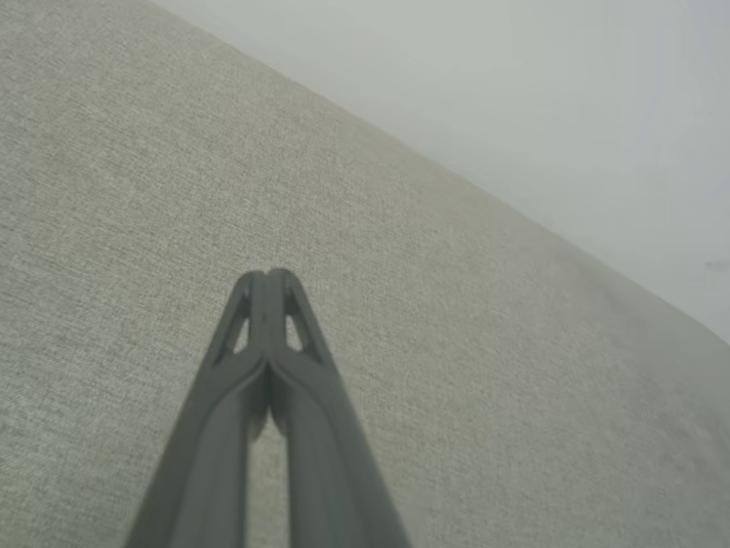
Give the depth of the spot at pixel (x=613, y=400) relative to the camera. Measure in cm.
It's roughly 36.6 cm from the lens.
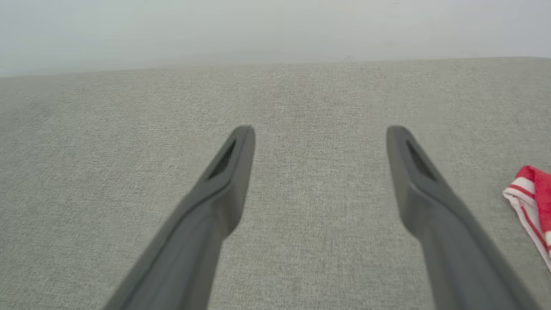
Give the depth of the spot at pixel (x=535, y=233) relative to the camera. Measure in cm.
It's roughly 20.8 cm from the lens.
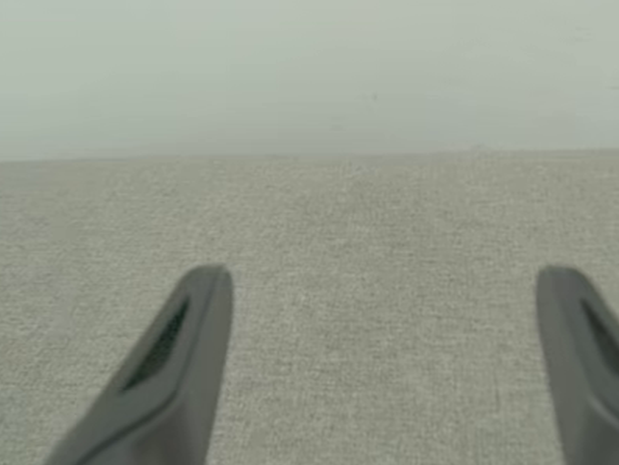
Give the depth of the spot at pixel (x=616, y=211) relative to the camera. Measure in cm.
It's roughly 41.5 cm from the lens.
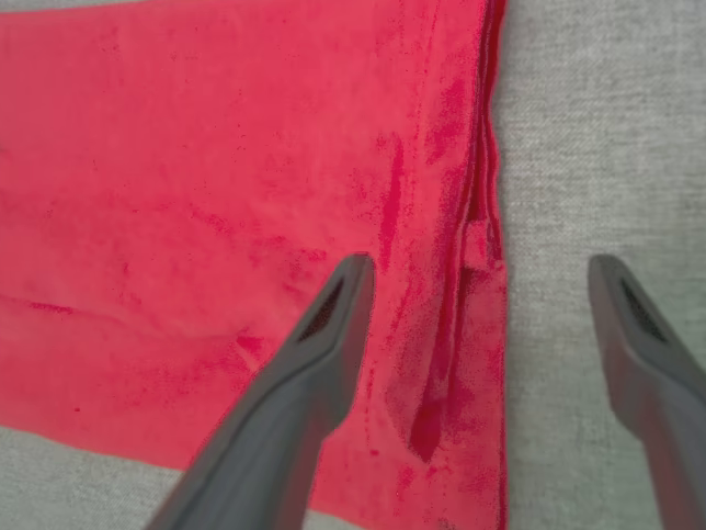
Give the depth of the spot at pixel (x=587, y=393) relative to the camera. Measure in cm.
It's roughly 12.3 cm from the lens.
